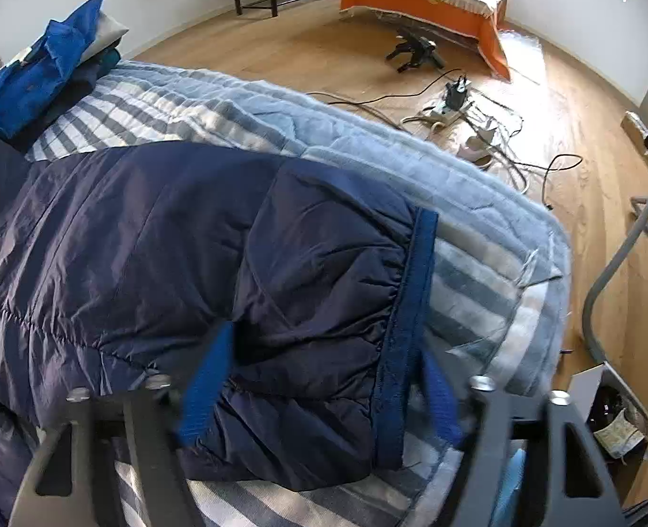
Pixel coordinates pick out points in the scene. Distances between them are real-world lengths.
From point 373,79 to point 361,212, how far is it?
0.895 meters

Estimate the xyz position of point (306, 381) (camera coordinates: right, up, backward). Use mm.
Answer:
(-6, -42, -97)

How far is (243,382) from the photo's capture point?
10.0cm

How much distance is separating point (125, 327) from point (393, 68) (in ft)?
3.504

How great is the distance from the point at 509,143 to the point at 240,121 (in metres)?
0.844

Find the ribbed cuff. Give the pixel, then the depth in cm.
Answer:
(405, 323), 9.9 cm

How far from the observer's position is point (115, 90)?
0.832 feet

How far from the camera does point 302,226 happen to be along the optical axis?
114mm

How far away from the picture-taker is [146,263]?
0.117 meters

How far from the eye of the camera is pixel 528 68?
0.969 m

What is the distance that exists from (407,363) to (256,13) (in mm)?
2004

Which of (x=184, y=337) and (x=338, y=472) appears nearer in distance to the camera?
(x=338, y=472)

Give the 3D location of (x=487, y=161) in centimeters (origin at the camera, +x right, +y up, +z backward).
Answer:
(43.6, 26.4, -65.0)

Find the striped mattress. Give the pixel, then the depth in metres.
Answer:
[468, 282], 0.131 metres

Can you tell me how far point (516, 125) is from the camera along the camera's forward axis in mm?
731

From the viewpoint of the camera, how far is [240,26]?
1.141m

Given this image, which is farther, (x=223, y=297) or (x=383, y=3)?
(x=383, y=3)

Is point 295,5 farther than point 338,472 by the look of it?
Yes

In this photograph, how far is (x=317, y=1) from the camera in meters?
1.384
